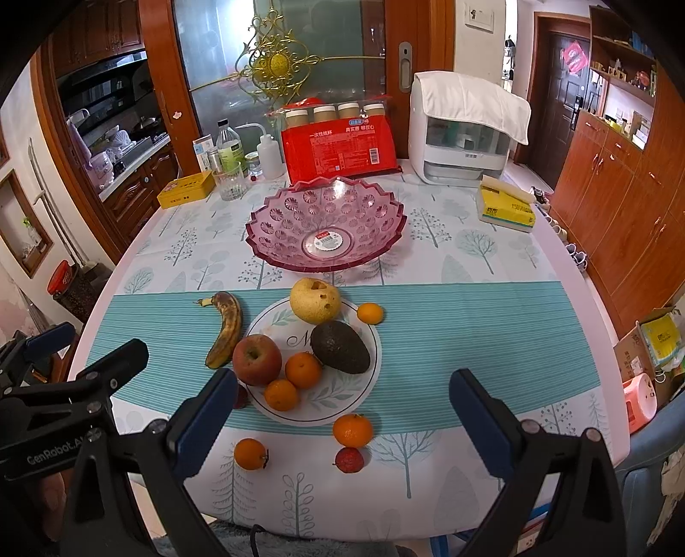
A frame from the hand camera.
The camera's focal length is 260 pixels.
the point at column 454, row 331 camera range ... 14 inches
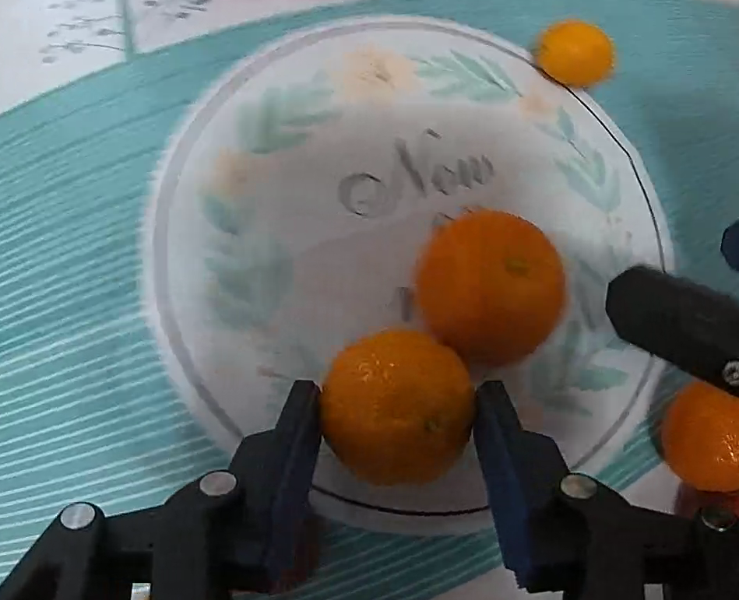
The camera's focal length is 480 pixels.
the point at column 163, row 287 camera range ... 6 inches
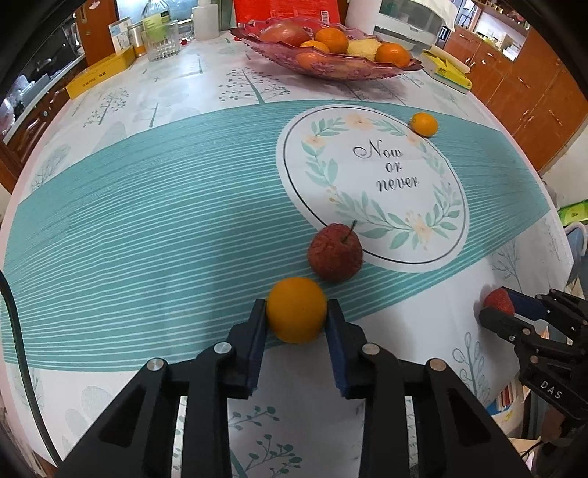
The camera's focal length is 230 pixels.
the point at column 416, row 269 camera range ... 6 inches
